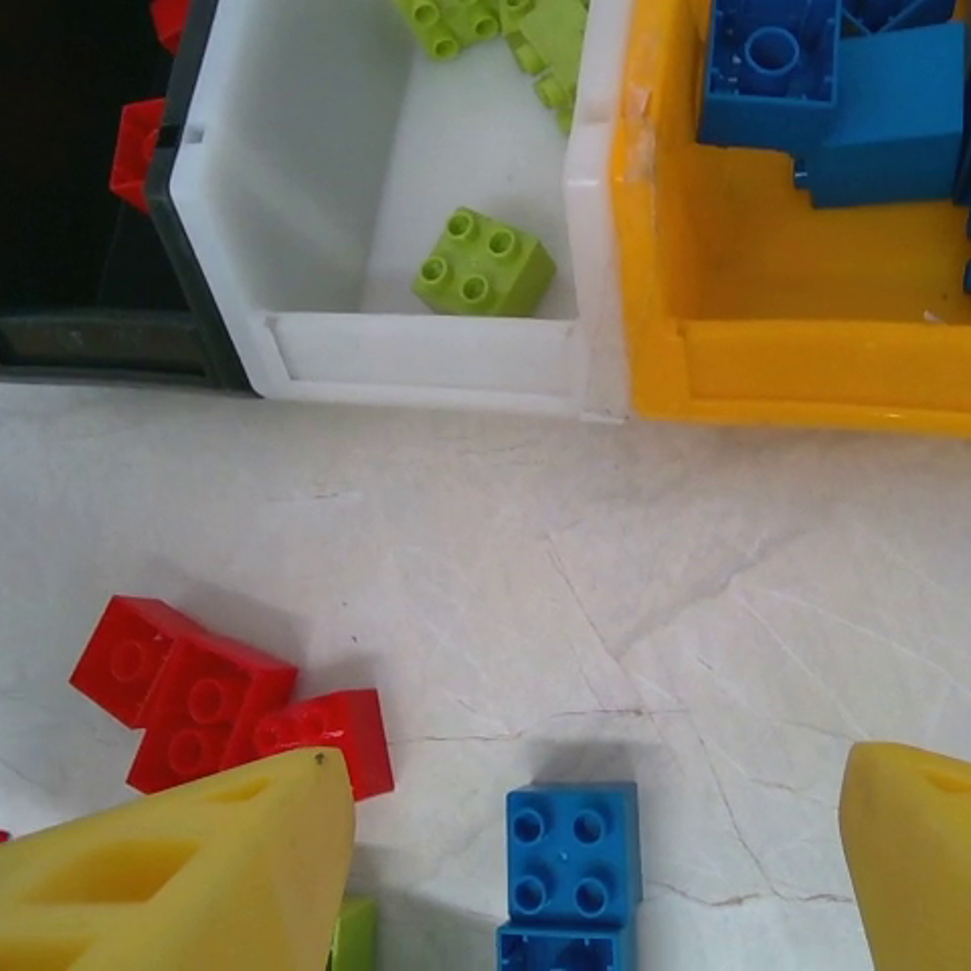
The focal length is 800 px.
Which side edge of the image is the green brick at (490, 268) not nearer to than the blue brick at (773, 49), left or right?
(A) left (B) right
-> (B) right
When passing the green brick at (490, 268) over to the blue brick at (773, 49), does the object travel leftward in the photo?
(A) yes (B) no
-> (B) no
